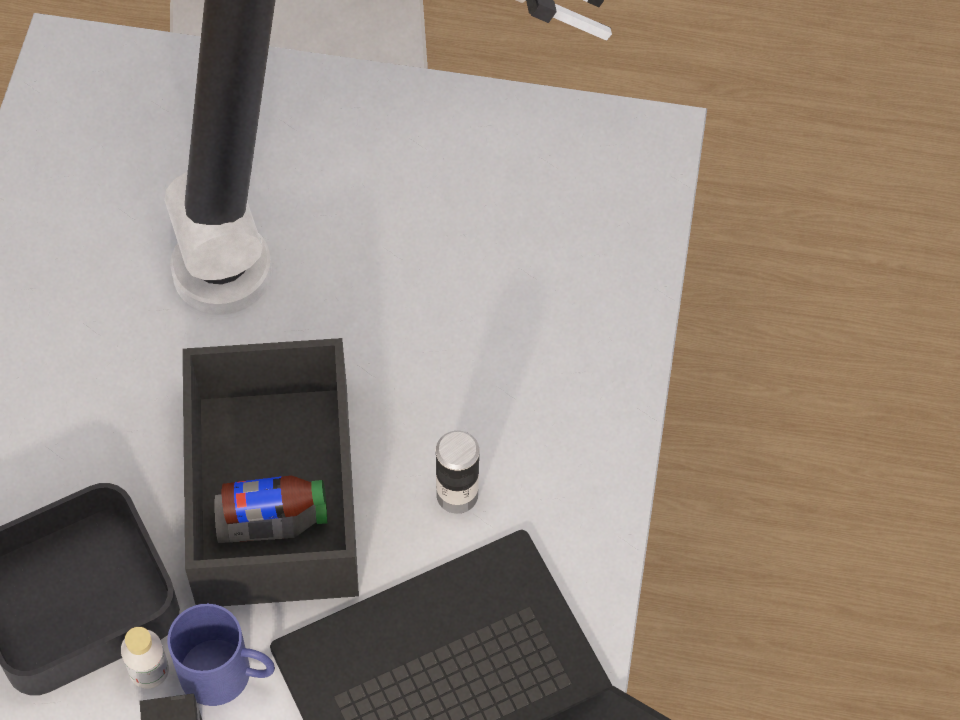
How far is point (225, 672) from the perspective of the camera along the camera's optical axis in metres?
2.320

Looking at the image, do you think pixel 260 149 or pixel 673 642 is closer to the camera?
pixel 260 149

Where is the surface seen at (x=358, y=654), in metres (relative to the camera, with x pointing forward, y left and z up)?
(2.418, 0.147, -0.356)

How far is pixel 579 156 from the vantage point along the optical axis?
2798 millimetres

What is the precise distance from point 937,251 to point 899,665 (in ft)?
2.773

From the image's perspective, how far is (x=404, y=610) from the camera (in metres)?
2.447

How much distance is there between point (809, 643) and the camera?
3.398 meters

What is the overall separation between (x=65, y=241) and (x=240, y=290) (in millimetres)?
267

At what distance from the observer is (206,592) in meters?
2.418

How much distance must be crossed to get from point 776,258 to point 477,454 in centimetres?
150.2

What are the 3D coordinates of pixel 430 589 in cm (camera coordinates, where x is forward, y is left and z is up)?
(246.1, 6.1, -28.2)

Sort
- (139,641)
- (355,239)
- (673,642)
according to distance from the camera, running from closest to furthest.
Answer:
(139,641) < (355,239) < (673,642)

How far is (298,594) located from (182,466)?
0.243m

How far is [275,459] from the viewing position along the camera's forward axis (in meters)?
2.556

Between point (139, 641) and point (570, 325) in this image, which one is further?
point (570, 325)

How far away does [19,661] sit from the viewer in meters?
2.418

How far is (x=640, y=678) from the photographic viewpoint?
3364 mm
